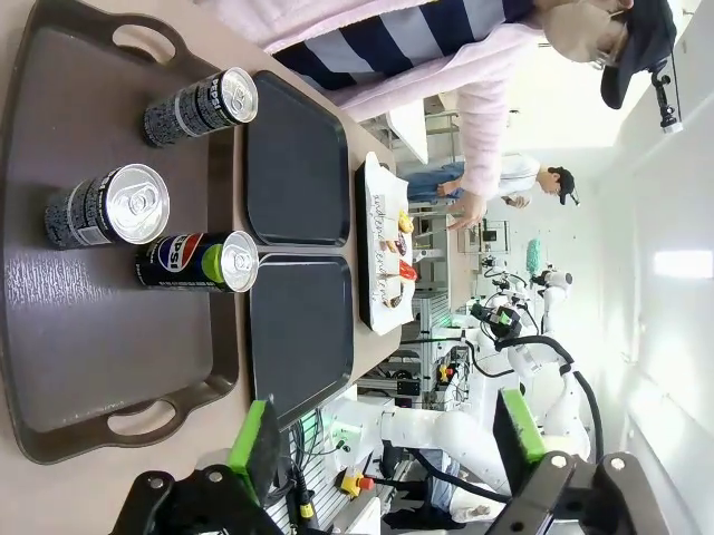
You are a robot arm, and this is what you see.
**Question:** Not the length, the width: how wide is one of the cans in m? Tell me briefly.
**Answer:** In reality, one of the cans is 0.044 m wide.

